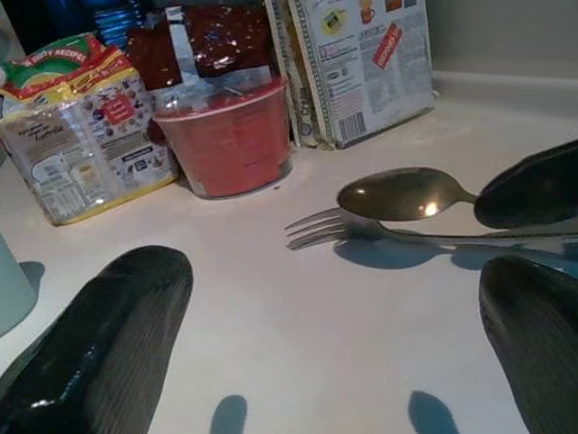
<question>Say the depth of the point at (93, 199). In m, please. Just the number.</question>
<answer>0.461</answer>
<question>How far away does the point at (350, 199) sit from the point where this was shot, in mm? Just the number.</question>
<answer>248</answer>
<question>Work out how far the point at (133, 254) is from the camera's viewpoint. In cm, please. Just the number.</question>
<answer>9.0</answer>
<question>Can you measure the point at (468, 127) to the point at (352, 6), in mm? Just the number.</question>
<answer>155</answer>
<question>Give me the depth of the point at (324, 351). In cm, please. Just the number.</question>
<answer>21.4</answer>
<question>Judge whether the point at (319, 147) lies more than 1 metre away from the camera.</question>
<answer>No.</answer>
